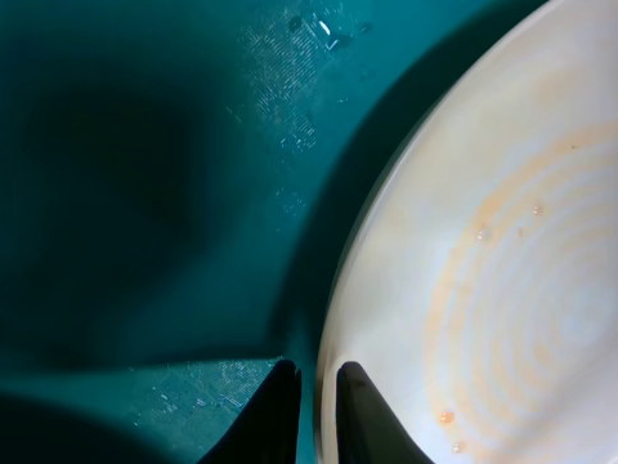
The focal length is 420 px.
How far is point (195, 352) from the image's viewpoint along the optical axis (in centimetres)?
9.7

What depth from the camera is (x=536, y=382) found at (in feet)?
0.410

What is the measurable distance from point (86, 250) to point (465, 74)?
0.088m

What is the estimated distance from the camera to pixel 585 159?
4.21 inches

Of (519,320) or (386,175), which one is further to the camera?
(519,320)

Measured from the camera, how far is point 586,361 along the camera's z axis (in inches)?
5.10

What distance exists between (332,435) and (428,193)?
0.220ft

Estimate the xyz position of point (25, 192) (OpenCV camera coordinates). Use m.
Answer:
(-0.053, -0.007, 0.079)

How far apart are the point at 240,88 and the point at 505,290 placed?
84 millimetres

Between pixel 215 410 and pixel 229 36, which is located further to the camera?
pixel 215 410

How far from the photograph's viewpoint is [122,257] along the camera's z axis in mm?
87

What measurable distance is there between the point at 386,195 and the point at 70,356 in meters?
0.077

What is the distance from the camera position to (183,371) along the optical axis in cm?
9.7

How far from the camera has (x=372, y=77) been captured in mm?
89

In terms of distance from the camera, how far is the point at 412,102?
0.299ft

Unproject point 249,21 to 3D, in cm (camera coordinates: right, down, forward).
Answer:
(-1.2, -4.1, 8.1)

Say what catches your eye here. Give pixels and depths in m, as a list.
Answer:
- white plate (549, 270): 0.114 m
- tray floor (290, 52): 0.085 m
